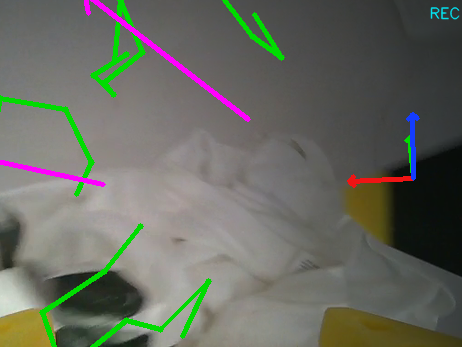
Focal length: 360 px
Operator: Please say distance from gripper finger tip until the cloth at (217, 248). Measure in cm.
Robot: around 13 cm
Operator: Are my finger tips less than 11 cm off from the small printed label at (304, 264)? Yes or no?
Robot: no
